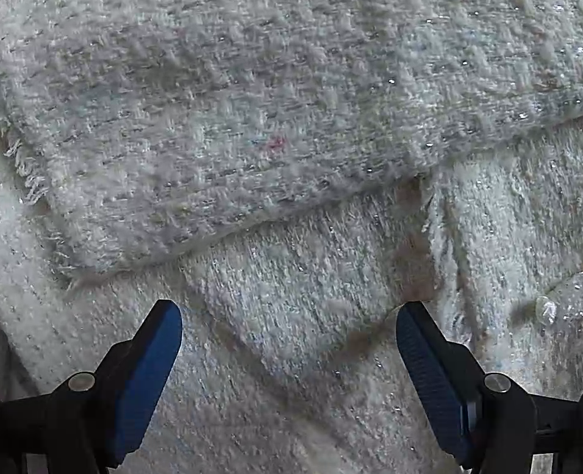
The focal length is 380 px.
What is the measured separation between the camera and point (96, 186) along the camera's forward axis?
0.13 metres

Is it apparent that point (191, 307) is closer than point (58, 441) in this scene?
No

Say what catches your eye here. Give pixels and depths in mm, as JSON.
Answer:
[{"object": "cream fuzzy tweed jacket", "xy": [352, 51], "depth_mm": 99}]

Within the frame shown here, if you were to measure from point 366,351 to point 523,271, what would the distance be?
0.06 m

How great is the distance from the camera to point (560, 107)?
0.09m

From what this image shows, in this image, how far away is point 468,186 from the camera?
0.11 meters

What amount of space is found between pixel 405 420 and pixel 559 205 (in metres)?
0.10

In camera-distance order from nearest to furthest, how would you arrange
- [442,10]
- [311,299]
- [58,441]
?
1. [58,441]
2. [442,10]
3. [311,299]

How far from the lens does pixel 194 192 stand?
0.12m

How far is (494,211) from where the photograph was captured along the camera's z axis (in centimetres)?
10.9

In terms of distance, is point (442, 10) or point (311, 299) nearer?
point (442, 10)

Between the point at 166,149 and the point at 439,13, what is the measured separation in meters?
0.10

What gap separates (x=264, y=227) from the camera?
12.6 centimetres

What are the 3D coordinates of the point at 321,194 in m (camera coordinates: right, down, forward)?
(0.009, -0.013, 0.115)

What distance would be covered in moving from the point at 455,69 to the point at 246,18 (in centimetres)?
6.7

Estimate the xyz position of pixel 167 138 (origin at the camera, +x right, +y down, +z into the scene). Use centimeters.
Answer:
(-4.3, -3.3, 12.1)

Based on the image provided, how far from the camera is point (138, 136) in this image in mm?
124

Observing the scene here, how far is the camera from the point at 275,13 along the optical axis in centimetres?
10.0
